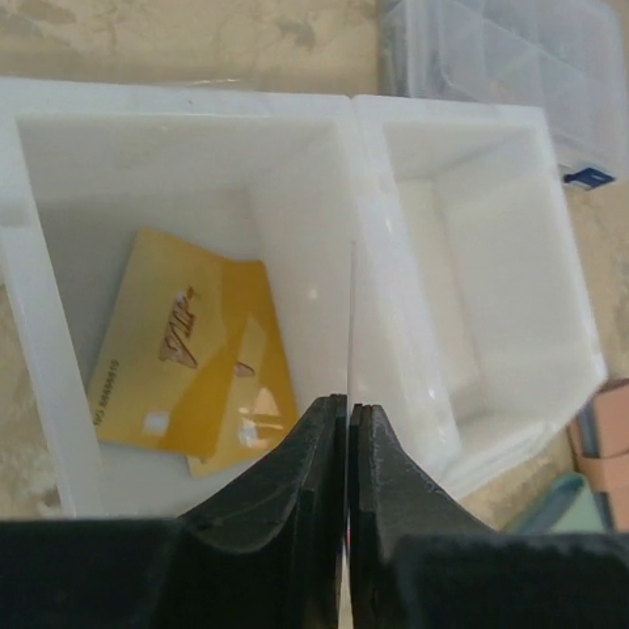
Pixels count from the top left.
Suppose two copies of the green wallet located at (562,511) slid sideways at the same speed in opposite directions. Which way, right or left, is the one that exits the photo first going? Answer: right
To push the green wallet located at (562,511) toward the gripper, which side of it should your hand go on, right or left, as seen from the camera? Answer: right
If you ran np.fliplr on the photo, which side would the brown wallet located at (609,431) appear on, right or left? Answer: left
